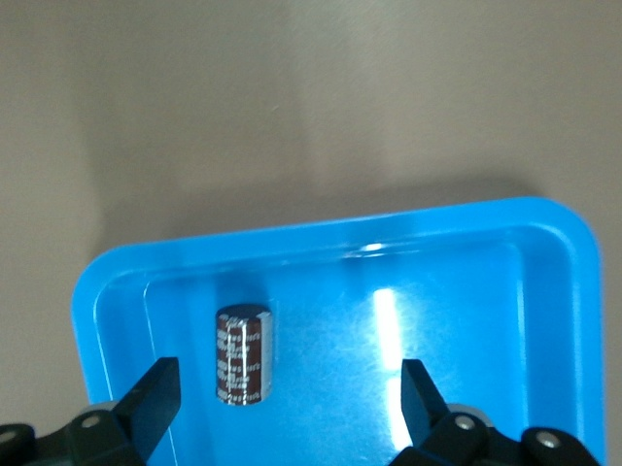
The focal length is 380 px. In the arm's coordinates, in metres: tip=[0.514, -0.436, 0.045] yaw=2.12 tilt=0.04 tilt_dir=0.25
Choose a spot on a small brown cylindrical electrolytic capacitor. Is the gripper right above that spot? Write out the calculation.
Small brown cylindrical electrolytic capacitor: pixel (245, 324)
Going straight down, the gripper lands at: (297, 332)
Gap right in the picture ≈ -0.023 m
Gap up in the picture ≈ 0.015 m
Picture right, in the arm's axes = (cos(yaw), sin(yaw)) = (cos(2.12), sin(2.12)) = (-0.522, 0.853)
Picture up, in the arm's axes = (-sin(yaw), cos(yaw)) = (-0.853, -0.522)
Move = gap right · picture right + gap up · picture up = -0.023 · (-0.522, 0.853) + 0.015 · (-0.853, -0.522) = (-0.001, -0.027) m
Target = tip + move = (0.514, -0.436) + (-0.001, -0.027) = (0.513, -0.463) m
Distance to move = √((-0.001)² + (-0.027)²) = 0.027 m
Lined up (within 0.02 m)? 0.027 ≥ 0.02, so no
